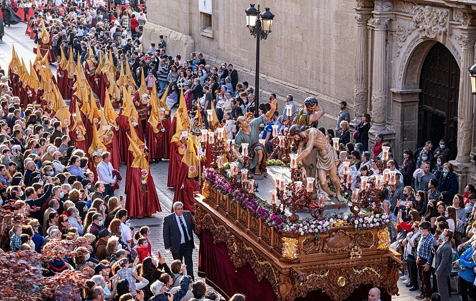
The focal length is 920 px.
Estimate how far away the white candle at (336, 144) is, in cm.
1503.1
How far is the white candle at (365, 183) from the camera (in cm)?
1369.5
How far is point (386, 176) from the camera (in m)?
13.500
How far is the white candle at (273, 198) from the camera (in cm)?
1366.4
